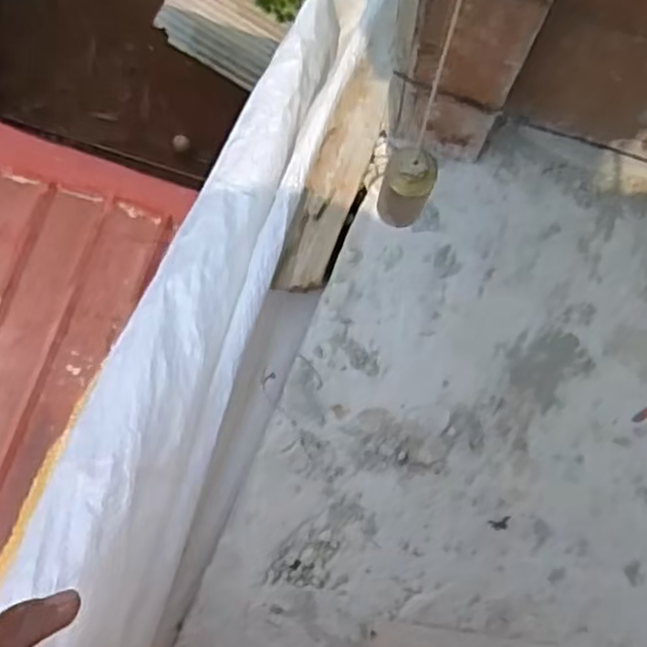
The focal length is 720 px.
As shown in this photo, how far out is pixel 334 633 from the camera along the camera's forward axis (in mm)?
455

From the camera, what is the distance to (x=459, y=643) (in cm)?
44.5

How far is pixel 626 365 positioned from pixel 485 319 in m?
0.095

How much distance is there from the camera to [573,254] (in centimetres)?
48.0

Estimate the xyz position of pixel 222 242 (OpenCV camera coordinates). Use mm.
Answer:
(-70, -56, 500)

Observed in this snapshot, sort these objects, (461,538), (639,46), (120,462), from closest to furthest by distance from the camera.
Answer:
(639,46) → (120,462) → (461,538)

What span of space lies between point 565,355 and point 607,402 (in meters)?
0.040

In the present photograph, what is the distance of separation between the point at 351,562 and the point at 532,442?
0.455 feet

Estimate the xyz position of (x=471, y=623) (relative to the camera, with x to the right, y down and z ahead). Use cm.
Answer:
(9.2, 18.6, 45.4)

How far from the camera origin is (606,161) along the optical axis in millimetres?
487

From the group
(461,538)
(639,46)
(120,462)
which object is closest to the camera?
(639,46)

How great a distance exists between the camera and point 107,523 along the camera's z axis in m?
0.406

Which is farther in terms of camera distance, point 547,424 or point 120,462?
point 547,424

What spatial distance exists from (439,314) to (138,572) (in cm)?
24.5

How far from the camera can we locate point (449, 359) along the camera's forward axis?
18.79 inches

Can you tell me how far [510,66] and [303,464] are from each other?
270mm

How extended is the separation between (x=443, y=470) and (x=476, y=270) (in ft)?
0.436

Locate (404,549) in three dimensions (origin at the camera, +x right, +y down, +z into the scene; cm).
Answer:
(5.2, 14.3, 46.4)

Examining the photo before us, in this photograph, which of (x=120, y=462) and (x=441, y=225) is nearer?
(x=120, y=462)

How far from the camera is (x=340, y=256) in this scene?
49.7cm

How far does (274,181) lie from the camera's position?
535 millimetres

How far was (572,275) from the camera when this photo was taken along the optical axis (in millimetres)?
478
